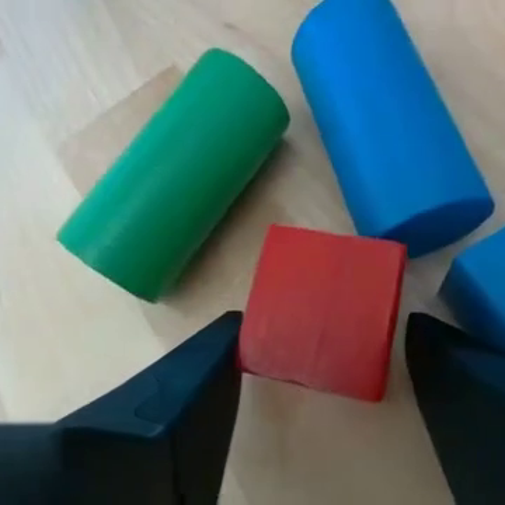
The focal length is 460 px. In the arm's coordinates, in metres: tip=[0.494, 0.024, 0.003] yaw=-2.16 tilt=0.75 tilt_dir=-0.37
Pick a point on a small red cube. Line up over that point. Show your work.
Small red cube: at (323, 312)
Spot straight below the gripper: (331, 336)
Offset right in the picture ≈ 0.002 m
Offset up in the picture ≈ -0.001 m
Picture right, in the arm's axes = (cos(yaw), sin(yaw)) = (cos(-2.16), sin(-2.16)) = (-0.556, -0.831)
Picture up, in the arm's axes = (-sin(yaw), cos(yaw)) = (0.831, -0.556)
Move = offset right × picture right + offset up × picture up = 0.002 × (-0.556, -0.831) + (-0.001) × (0.831, -0.556) = (-0.002, -0.001) m
Target = tip + move = (0.494, 0.024) + (-0.002, -0.001) = (0.492, 0.023) m
Distance to move = √((-0.002)² + (-0.001)²) = 0.002 m
Lined up before moving (within 0.02 m)? 0.002 < 0.02, so yes
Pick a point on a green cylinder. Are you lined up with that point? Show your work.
Green cylinder: at (174, 171)
Spot straight below the gripper: (331, 336)
Offset right in the picture ≈ -0.032 m
Offset up in the picture ≈ 0.034 m
Picture right, in the arm's axes = (cos(yaw), sin(yaw)) = (cos(-2.16), sin(-2.16)) = (-0.556, -0.831)
Picture up, in the arm's axes = (-sin(yaw), cos(yaw)) = (0.831, -0.556)
Move = offset right × picture right + offset up × picture up = -0.032 × (-0.556, -0.831) + 0.034 × (0.831, -0.556) = (0.046, 0.008) m
Target = tip + move = (0.494, 0.024) + (0.046, 0.008) = (0.540, 0.032) m
Distance to move = √(0.046² + 0.008²) = 0.047 m
Lined up (within 0.02 m)? 0.047 ≥ 0.02, so no
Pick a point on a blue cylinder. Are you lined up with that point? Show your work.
Blue cylinder: at (389, 119)
Spot straight below the gripper: (331, 336)
Offset right in the picture ≈ 0.017 m
Offset up in the picture ≈ 0.039 m
Picture right, in the arm's axes = (cos(yaw), sin(yaw)) = (cos(-2.16), sin(-2.16)) = (-0.556, -0.831)
Picture up, in the arm's axes = (-sin(yaw), cos(yaw)) = (0.831, -0.556)
Move = offset right × picture right + offset up × picture up = 0.017 × (-0.556, -0.831) + 0.039 × (0.831, -0.556) = (0.023, -0.036) m
Target = tip + move = (0.494, 0.024) + (0.023, -0.036) = (0.517, -0.012) m
Distance to move = √(0.023² + (-0.036)²) = 0.043 m
Lined up (within 0.02 m)? 0.043 ≥ 0.02, so no
